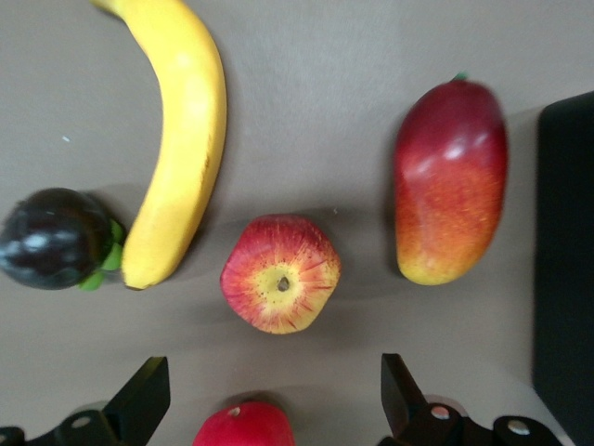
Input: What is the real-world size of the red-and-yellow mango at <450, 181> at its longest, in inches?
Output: 4.5in
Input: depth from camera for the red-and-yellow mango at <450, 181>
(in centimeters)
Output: 19.0cm
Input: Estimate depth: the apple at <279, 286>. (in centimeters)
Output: 19.9cm
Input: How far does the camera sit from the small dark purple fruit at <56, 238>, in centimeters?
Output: 20.2cm
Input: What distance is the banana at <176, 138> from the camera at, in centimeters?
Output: 20.2cm
